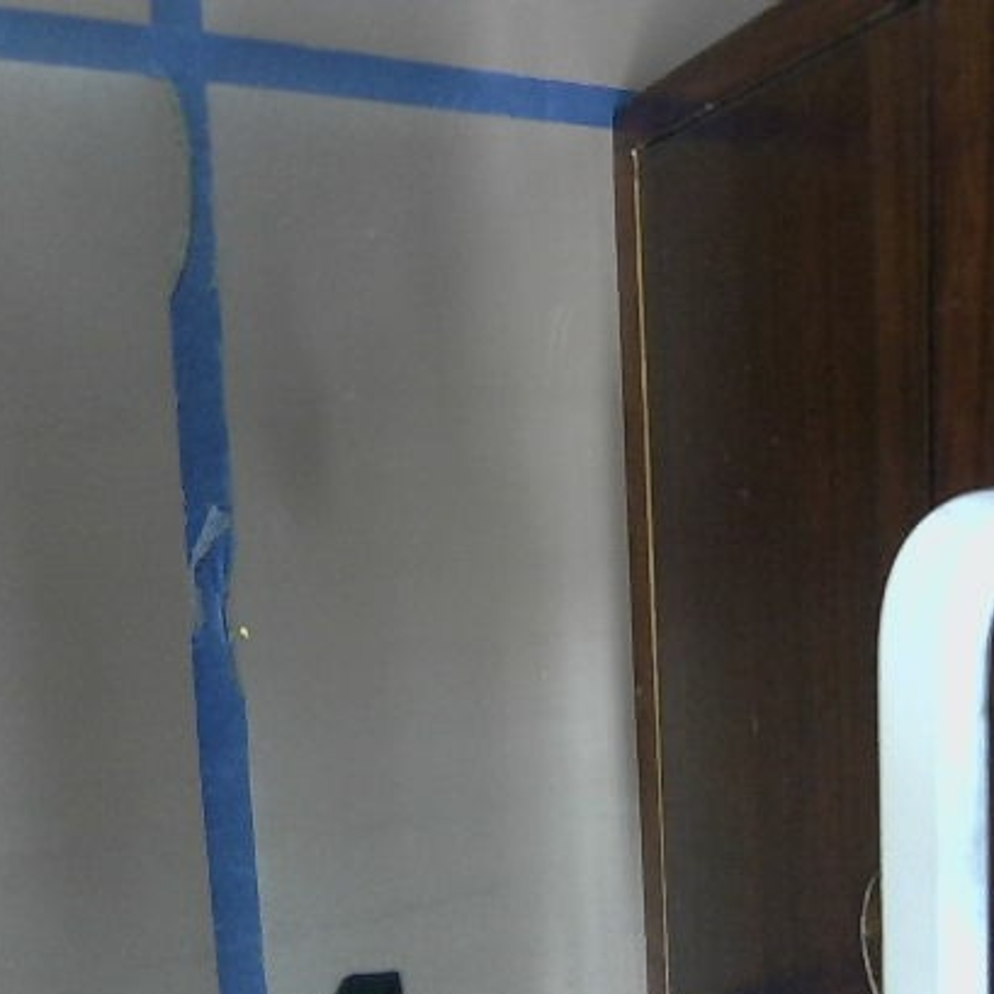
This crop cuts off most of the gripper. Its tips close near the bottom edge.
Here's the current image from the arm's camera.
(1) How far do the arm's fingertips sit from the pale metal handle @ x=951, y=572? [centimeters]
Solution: 6.8 cm
